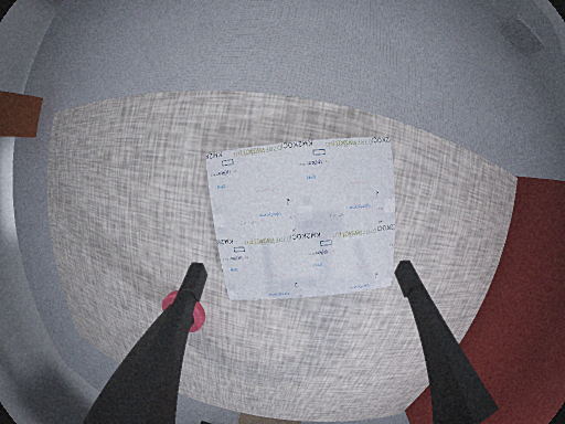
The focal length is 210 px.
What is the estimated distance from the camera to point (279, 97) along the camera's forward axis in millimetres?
280

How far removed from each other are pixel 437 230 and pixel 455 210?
0.05 m

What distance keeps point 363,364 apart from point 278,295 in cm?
29.3

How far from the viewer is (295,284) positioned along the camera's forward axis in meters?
0.28

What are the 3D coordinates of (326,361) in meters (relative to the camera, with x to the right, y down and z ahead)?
(0.090, 0.309, 0.356)

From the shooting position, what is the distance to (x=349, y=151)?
0.24m

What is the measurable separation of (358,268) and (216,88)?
116.5cm

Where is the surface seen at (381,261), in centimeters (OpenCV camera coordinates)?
(13.5, 6.7, 26.3)

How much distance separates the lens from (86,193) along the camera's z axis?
331 millimetres

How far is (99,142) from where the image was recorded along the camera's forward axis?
309 millimetres

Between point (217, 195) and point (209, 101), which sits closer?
point (217, 195)

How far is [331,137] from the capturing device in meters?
0.29

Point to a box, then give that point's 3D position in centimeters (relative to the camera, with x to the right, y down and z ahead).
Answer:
[304,216], at (2.6, 0.6, 26.0)

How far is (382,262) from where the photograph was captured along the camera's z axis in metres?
0.26

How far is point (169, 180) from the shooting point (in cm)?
31.2

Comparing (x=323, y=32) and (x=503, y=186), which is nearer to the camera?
(x=503, y=186)

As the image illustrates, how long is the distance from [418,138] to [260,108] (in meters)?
0.25

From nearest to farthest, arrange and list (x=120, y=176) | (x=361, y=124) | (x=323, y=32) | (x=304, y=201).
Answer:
(x=304, y=201), (x=361, y=124), (x=120, y=176), (x=323, y=32)
